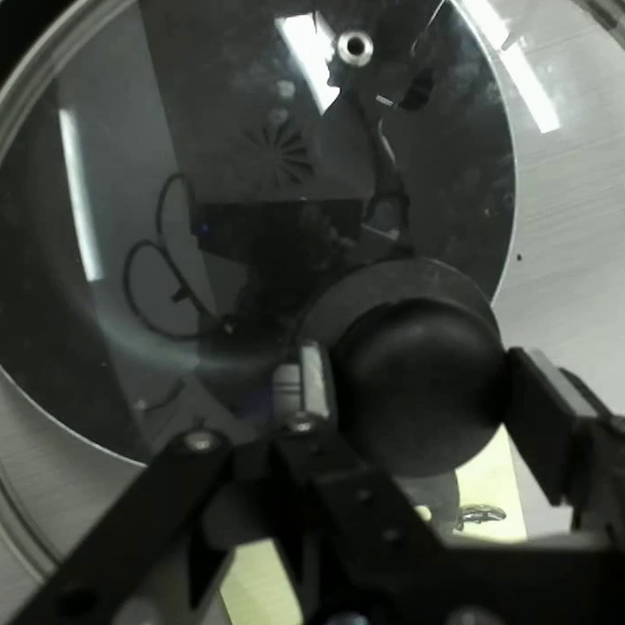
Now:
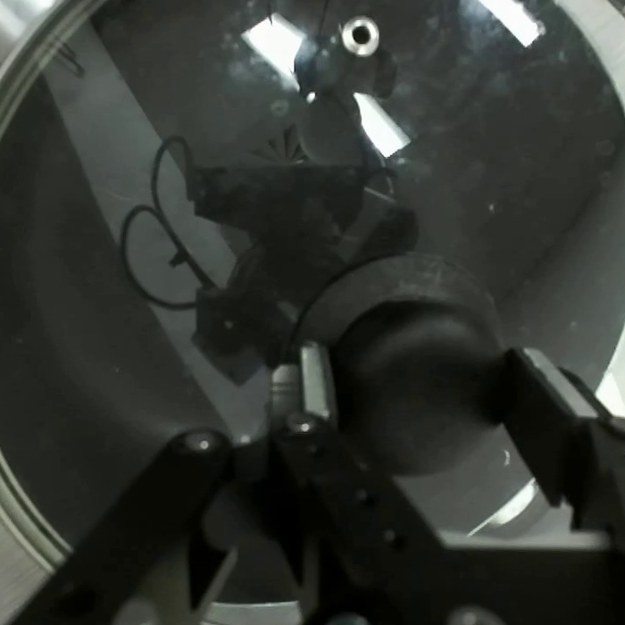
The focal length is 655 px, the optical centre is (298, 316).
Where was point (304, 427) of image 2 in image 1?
on the gripper
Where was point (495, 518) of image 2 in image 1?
hidden
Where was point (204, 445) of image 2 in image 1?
on the gripper
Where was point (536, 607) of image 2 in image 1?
on the gripper
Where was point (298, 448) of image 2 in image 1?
on the gripper
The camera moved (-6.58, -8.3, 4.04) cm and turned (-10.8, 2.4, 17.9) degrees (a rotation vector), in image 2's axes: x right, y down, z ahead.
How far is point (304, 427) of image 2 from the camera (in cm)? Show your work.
Same point in image 1: it moves with the camera, so can't triangulate
Depth by eye ≈ 12.4 cm
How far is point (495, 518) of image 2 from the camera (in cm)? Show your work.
Same point in image 1: hidden, so can't triangulate
Depth by eye ≈ 22.8 cm
